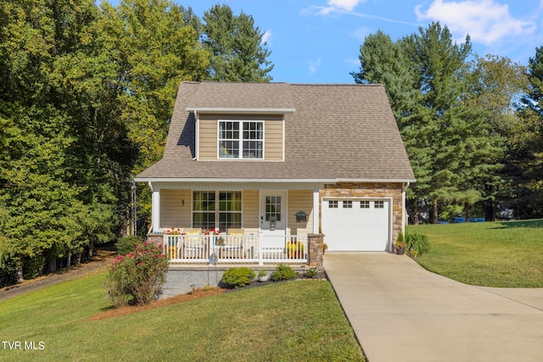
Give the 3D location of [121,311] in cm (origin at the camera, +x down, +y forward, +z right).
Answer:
(353, 1059, -405)

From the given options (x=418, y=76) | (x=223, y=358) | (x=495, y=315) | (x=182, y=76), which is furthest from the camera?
(x=418, y=76)

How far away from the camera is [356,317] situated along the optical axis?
734cm

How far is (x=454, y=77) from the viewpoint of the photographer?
1362 inches

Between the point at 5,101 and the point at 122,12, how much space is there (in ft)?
38.0

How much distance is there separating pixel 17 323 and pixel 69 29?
17.6 meters

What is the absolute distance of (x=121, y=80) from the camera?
28453mm

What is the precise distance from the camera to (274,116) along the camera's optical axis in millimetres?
14859

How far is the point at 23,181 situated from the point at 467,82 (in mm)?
35755

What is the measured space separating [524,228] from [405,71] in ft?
49.9

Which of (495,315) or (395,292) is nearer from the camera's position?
(495,315)

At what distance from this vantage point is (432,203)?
33.2 metres

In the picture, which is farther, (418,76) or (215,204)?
(418,76)

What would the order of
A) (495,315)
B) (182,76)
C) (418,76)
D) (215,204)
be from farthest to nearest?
(418,76)
(182,76)
(215,204)
(495,315)

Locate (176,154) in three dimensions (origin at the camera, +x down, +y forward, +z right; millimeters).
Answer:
(-1036, 15414, -3726)

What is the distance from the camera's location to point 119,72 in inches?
1102

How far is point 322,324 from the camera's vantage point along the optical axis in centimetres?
705

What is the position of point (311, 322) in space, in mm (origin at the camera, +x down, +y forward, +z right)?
(2609, 7207, 742)

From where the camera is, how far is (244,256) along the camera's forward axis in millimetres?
12406

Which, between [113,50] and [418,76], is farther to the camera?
[418,76]

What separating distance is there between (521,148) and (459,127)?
890 centimetres

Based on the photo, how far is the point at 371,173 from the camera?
594 inches

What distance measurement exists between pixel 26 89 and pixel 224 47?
20.3 meters
